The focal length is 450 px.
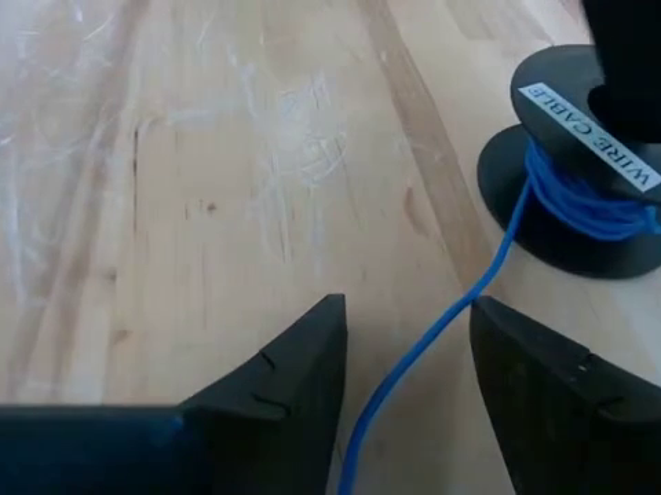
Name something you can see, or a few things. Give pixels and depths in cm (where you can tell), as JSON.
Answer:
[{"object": "blue cord", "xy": [441, 323]}, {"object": "black spool", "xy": [618, 157], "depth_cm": 9.4}]

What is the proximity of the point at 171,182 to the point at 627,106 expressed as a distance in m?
0.116

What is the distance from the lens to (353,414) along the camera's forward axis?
0.090 metres

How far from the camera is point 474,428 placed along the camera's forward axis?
0.089 m

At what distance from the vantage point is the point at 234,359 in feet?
0.314

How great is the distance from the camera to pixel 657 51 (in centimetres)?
8.6

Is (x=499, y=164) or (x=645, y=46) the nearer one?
(x=645, y=46)

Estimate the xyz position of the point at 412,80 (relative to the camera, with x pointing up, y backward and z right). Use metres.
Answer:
(0.060, -0.155, 0.030)

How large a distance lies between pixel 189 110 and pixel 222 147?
19mm

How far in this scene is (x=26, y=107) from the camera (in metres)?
0.133

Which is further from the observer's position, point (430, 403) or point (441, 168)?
point (441, 168)

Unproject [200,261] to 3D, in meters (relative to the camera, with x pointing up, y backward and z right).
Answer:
(-0.003, -0.109, -0.031)

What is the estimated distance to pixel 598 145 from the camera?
0.096 metres

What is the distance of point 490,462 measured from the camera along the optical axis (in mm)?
86

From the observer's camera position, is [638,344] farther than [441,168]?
No

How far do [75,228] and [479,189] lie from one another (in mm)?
108

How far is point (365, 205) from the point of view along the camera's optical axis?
0.122 m
